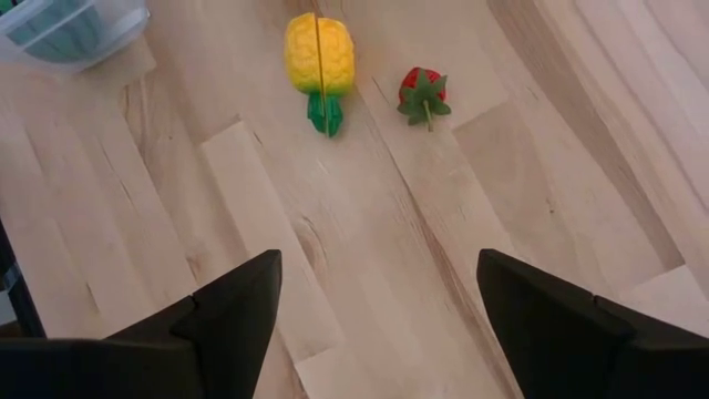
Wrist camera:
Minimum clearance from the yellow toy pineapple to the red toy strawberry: 3.2 cm
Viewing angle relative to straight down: 9°
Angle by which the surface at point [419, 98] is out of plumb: 49°
